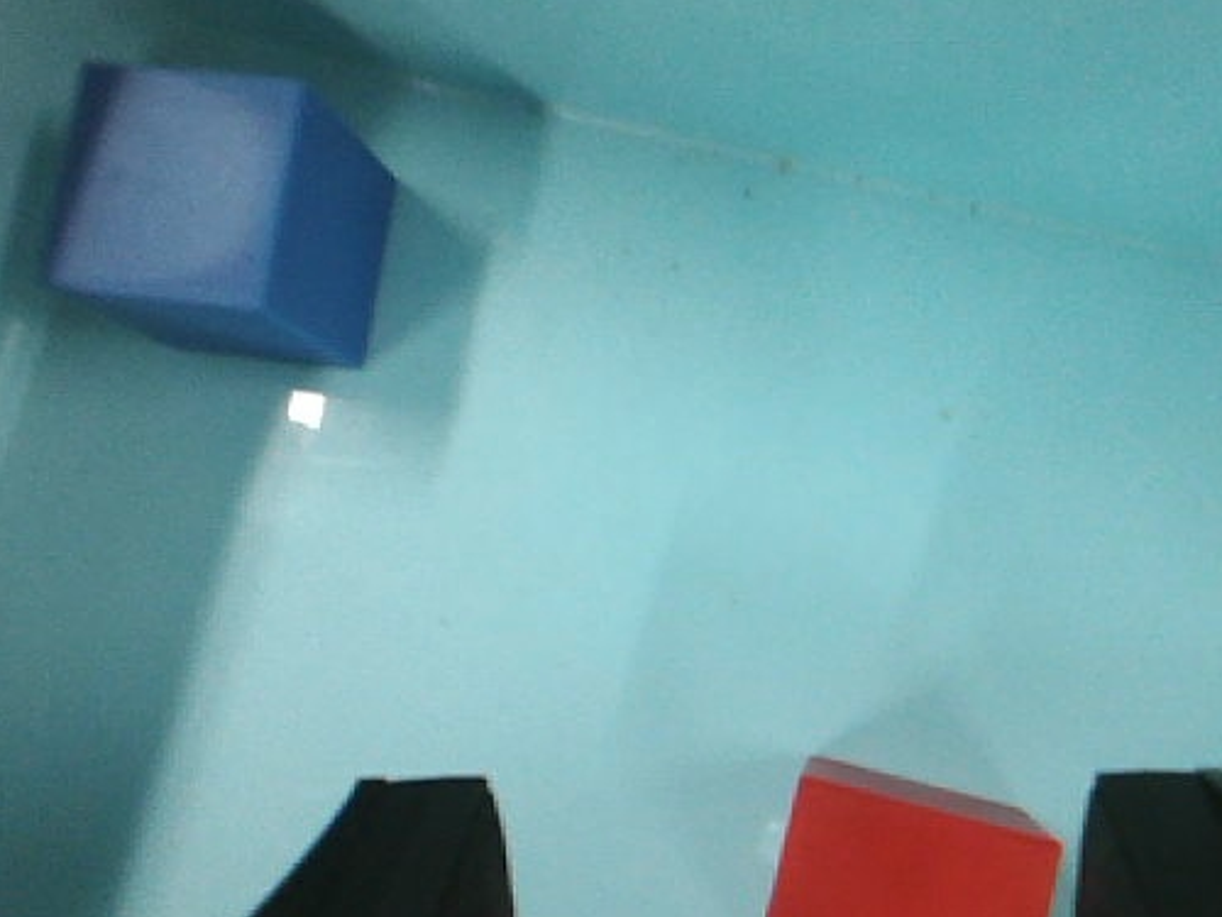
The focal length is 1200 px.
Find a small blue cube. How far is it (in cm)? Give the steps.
Position in the image: (221, 211)
Endpoints: (203, 347), (245, 74)
Span in the image = √((245 − 203)² + (347 − 74)²) = 276 px
Real span ≈ 4.4 cm
Depth = focal length × real span / span in the image = 1200 × 4.4 / 276 = 19.1 cm
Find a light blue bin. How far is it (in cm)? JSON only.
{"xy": [993, 390], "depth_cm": 20.2}
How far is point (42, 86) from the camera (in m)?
0.194
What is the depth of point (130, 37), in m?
0.201
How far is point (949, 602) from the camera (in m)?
0.198
